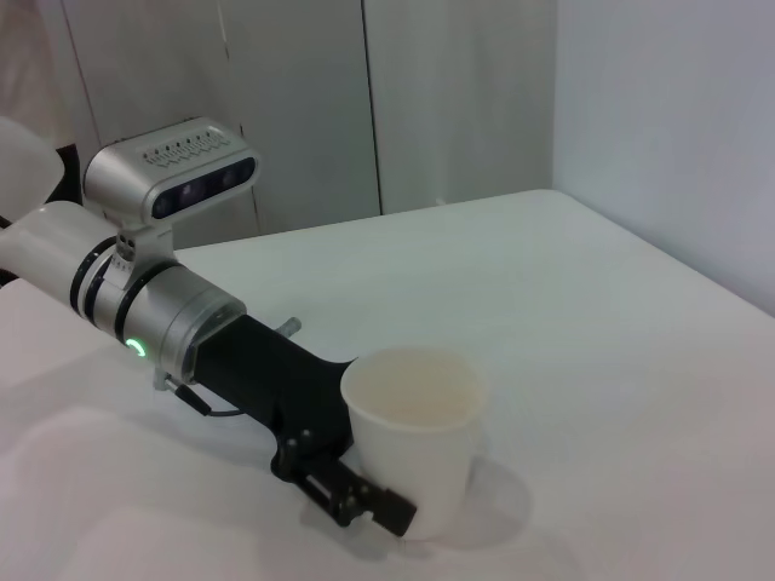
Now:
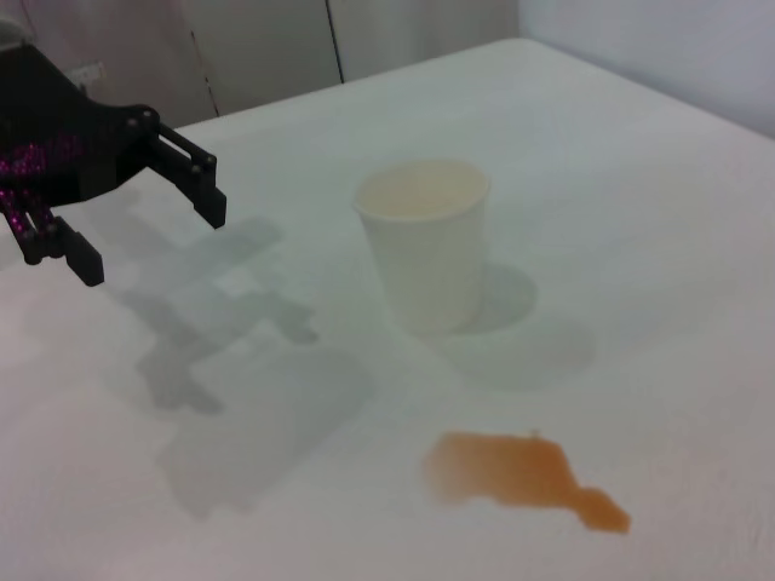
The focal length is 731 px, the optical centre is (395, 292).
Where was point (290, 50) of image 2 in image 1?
[332, 160]
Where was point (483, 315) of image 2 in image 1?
[490, 490]
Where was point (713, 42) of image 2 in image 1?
[743, 226]
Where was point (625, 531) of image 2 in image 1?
out of view
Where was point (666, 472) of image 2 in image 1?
out of view
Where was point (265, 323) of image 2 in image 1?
[266, 470]
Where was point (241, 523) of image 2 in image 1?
out of view
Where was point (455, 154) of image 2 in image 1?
[478, 304]
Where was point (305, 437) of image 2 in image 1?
out of view
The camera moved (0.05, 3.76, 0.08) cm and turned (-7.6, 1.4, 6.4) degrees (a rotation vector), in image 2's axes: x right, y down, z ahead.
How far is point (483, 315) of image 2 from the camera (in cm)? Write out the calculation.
Match in image 1: (490, 490)
Lens distortion: small
With the camera's turn undone = (490, 490) rotated by (7.6, -1.4, -6.4) degrees = (485, 378)
Shift in y = 378 - 315 = 63 px
Pixels from centre = 378 - 292 = 86 px
Depth = (focal length × move down - pixels from centre × move ahead) / shift = (731 × 3.76 - 86 × 0.08) / 63 = (2748.56 - 6.88) / 63 = 2741.68 / 63 = 43.5 cm
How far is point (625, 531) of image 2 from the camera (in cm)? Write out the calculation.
Match in image 1: out of view, so can't triangulate
Depth ≈ 30.5 cm
